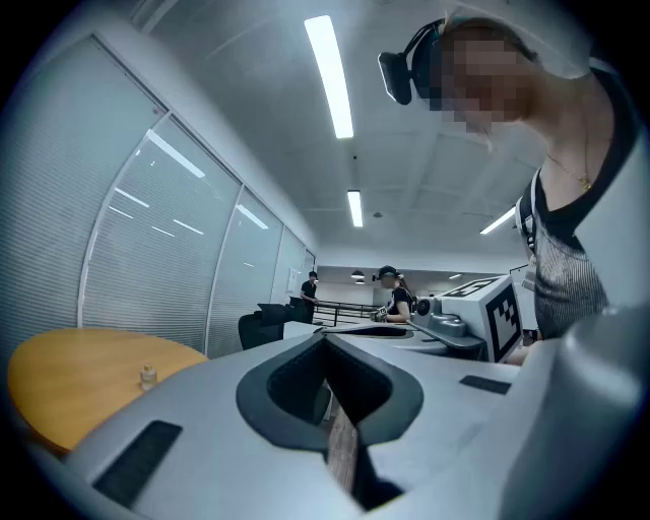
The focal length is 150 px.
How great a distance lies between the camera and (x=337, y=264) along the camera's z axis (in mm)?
4344

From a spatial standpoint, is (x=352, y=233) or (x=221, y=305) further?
(x=352, y=233)

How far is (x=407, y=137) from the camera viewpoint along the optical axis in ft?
6.264

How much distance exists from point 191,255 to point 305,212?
2649mm

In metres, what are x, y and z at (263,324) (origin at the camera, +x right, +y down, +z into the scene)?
(-0.415, 0.436, 0.954)

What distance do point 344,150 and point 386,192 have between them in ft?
4.518

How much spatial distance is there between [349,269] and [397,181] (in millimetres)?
2728

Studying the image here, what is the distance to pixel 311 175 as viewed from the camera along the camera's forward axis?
2854 millimetres

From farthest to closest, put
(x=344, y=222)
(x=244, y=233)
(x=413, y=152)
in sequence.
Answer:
(x=344, y=222) > (x=413, y=152) > (x=244, y=233)

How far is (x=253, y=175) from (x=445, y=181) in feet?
11.717

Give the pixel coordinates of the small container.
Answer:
[148,378]

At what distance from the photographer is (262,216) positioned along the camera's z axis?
6.635ft

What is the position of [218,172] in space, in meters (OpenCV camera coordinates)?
(-1.079, -0.900, 1.253)

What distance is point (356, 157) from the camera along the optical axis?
95.77 inches

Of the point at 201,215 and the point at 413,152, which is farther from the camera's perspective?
the point at 413,152

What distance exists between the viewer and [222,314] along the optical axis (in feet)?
4.647

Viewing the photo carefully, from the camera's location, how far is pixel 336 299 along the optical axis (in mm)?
5280

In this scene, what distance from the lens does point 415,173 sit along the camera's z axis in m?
2.528
